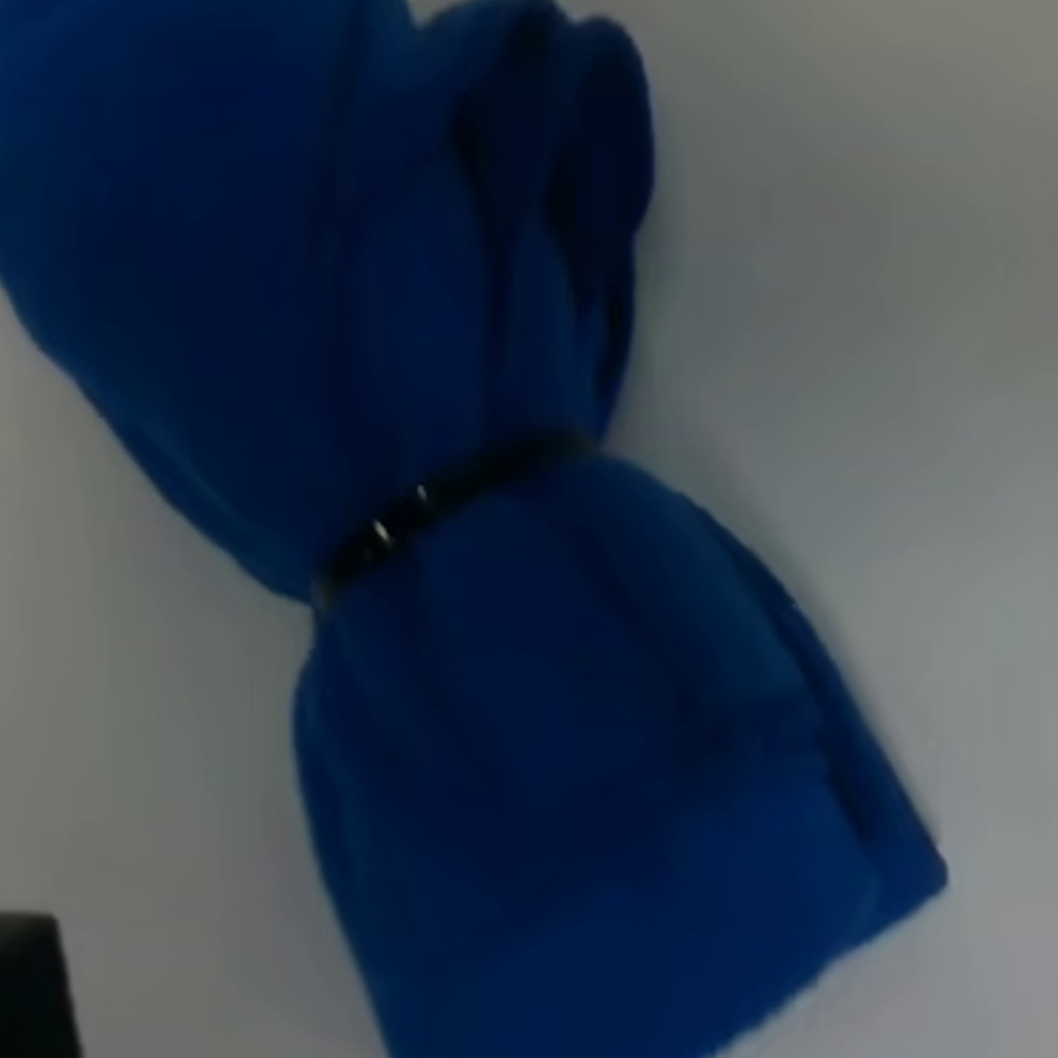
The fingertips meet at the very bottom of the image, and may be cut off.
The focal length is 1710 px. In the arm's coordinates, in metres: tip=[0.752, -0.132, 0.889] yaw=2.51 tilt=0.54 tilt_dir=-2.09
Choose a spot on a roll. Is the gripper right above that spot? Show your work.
Roll: pixel (438, 630)
Spot straight below the gripper: (800, 955)
Gap right in the picture: about -0.042 m
Gap up in the picture: about 0.037 m
Picture right, in the arm's axes = (cos(yaw), sin(yaw)) = (cos(2.51), sin(2.51)) = (-0.807, 0.590)
Picture up, in the arm's axes = (-sin(yaw), cos(yaw)) = (-0.590, -0.807)
Move = gap right * picture right + gap up * picture up = -0.042 * (-0.807, 0.590) + 0.037 * (-0.590, -0.807) = (0.012, -0.055) m
New position = tip + move = (0.752, -0.132) + (0.012, -0.055) = (0.764, -0.187) m
Length of the move = sqrt(0.012^2 + (-0.055)^2) = 0.056 m
Lined up (within 0.02 m)? 0.056 >= 0.02, so no
